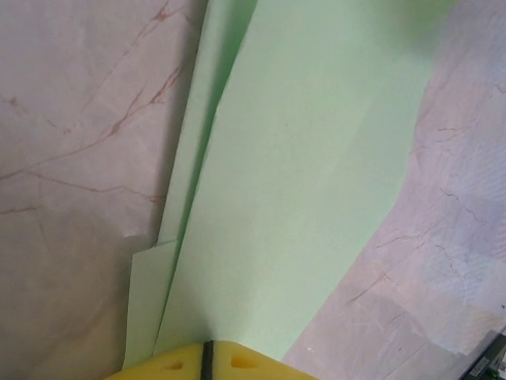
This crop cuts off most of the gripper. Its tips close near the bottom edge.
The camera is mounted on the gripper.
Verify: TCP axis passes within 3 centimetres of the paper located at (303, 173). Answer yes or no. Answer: no
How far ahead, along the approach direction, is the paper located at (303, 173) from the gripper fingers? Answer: about 2.2 centimetres
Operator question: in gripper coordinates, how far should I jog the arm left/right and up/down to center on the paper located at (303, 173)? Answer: 2.3 centimetres right, 3.8 centimetres up
